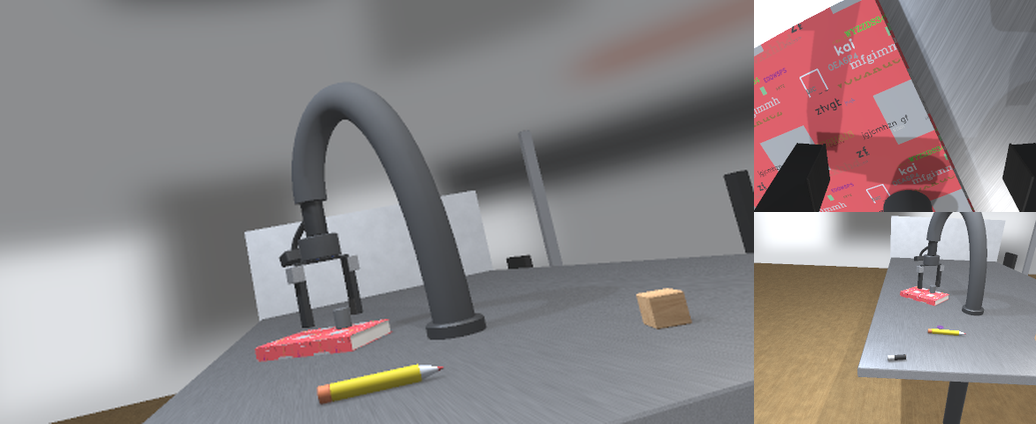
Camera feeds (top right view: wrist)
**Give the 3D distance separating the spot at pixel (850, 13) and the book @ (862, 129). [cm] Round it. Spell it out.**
six centimetres

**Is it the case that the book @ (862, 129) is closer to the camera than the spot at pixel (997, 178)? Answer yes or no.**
yes

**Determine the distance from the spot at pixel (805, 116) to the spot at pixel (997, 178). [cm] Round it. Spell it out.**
fourteen centimetres

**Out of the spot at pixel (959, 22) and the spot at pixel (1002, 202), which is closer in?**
the spot at pixel (959, 22)

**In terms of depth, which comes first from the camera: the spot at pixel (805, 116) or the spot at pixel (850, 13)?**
the spot at pixel (850, 13)

